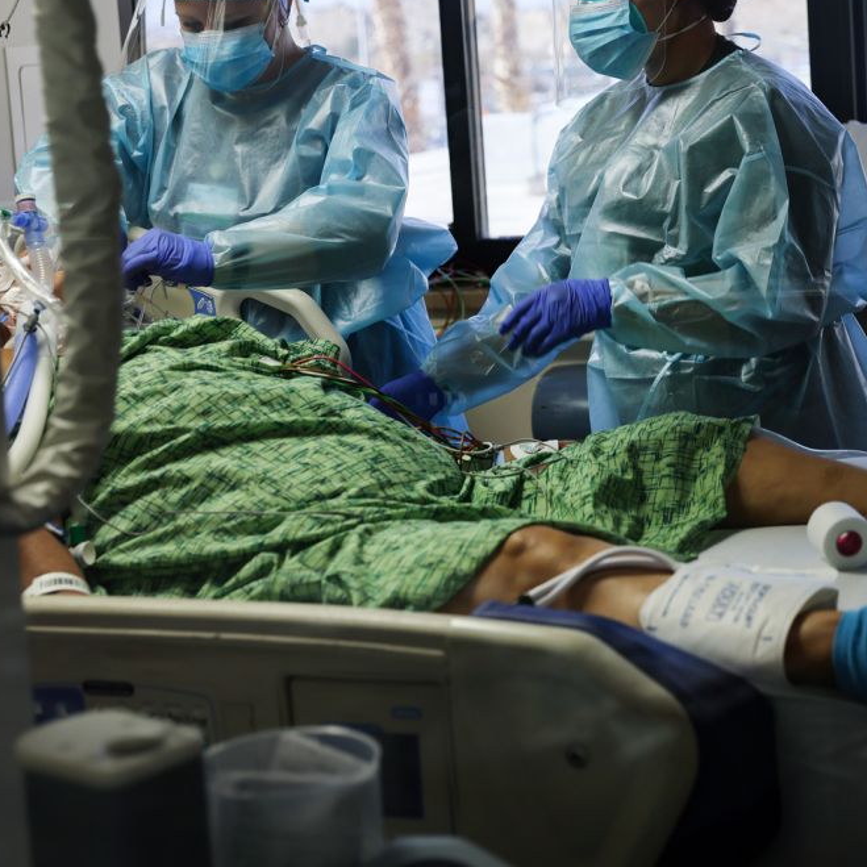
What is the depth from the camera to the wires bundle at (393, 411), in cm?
238.9
